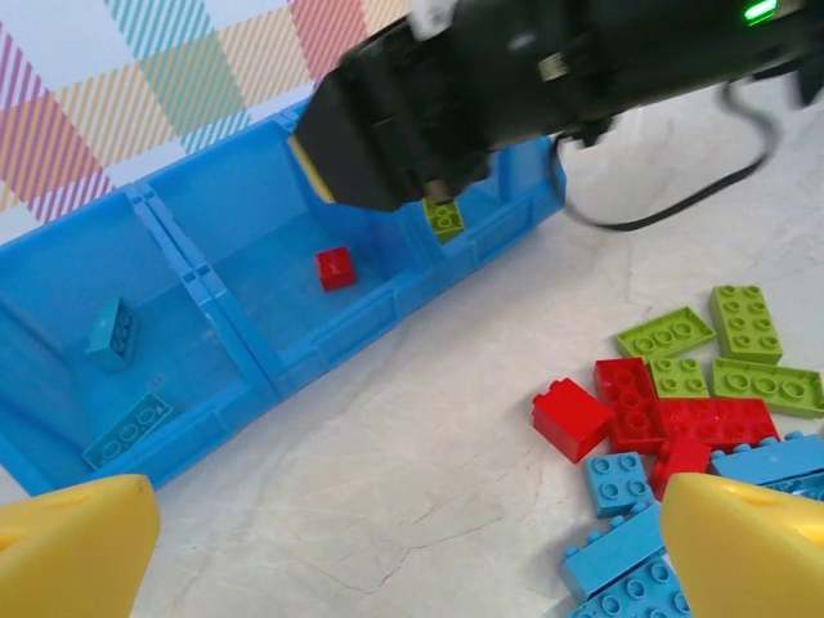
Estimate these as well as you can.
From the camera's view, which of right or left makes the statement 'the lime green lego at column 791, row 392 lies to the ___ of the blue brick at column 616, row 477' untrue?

left

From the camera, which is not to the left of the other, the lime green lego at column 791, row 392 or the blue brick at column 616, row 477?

the lime green lego

